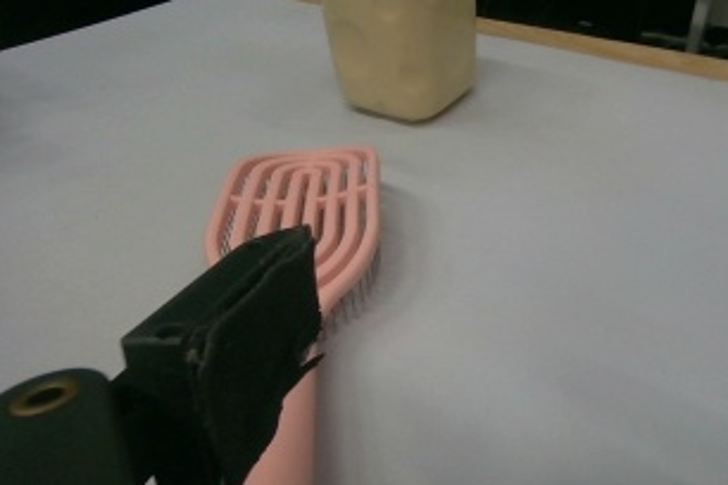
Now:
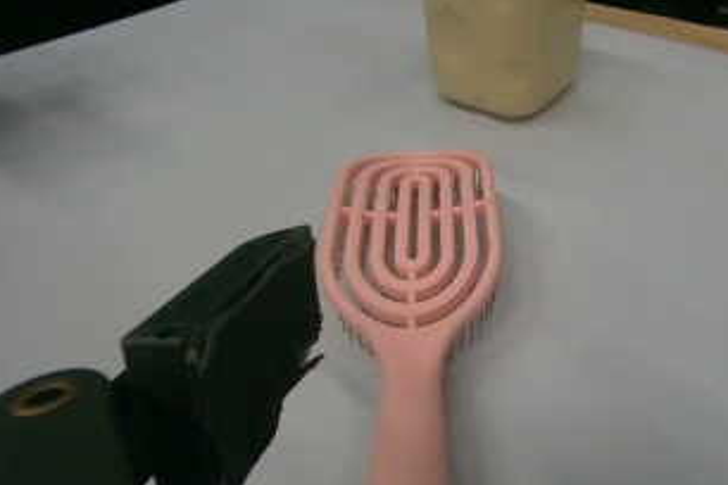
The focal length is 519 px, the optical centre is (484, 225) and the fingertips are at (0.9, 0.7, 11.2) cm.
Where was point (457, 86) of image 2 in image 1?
[360, 93]
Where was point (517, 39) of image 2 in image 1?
[408, 45]
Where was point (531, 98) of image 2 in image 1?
[429, 101]
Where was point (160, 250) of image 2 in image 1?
[59, 253]
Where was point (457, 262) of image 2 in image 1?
[337, 239]
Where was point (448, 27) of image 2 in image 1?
[346, 37]
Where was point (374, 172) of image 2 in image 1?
[268, 166]
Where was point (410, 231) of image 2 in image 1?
[296, 215]
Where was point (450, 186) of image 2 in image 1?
[339, 176]
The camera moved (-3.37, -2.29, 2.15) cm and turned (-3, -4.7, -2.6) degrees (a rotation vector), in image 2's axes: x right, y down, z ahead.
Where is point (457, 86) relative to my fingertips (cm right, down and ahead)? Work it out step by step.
In image 1: (360, 93)
Lens distortion: small
With the camera's turn undone = (360, 93) rotated by (3, 4.7, 2.6) degrees = (409, 61)
Shift in x = 409 - 457 = -48 px
Pixels from centre = 409 - 484 = -75 px
Depth = (focal length · move right - pixels from centre · move ahead) / shift = (519 · (-3.37) - (-75) · 2.15) / (-48) = (-1749.03 - (-161.25)) / (-48) = -1587.78 / (-48) = 33.1 cm
Right of the camera = (x - centre x) · depth / focal length = (457 - 484) · 33.1 / 519 = -1.7 cm
Down from the camera = (y - centre y) · depth / focal length = (86 - 225) · 33.1 / 519 = -8.9 cm
From the fingertips = (right, down, depth) - fingertips = (-1.7, -8.9, 33.1) - (0.9, 0.7, 11.2) = (-2.6, -9.6, 21.9) cm
Between the fingers? no
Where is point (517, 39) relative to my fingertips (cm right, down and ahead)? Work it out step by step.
In image 1: (408, 45)
Lens distortion: small
With the camera's turn undone = (408, 45) rotated by (3, 4.7, 2.6) degrees = (459, 13)
Shift in x = 459 - 517 = -58 px
Pixels from centre = 459 - 484 = -25 px
Depth = (focal length · move right - pixels from centre · move ahead) / shift = (519 · (-3.37) - (-25) · 2.15) / (-58) = (-1749.03 - (-53.75)) / (-58) = -1695.28 / (-58) = 29.2 cm
Right of the camera = (x - centre x) · depth / focal length = (517 - 484) · 29.2 / 519 = 1.9 cm
Down from the camera = (y - centre y) · depth / focal length = (39 - 225) · 29.2 / 519 = -10.5 cm
From the fingertips = (right, down, depth) - fingertips = (1.9, -10.5, 29.2) - (0.9, 0.7, 11.2) = (1.0, -11.2, 18.0) cm
Between the fingers? no
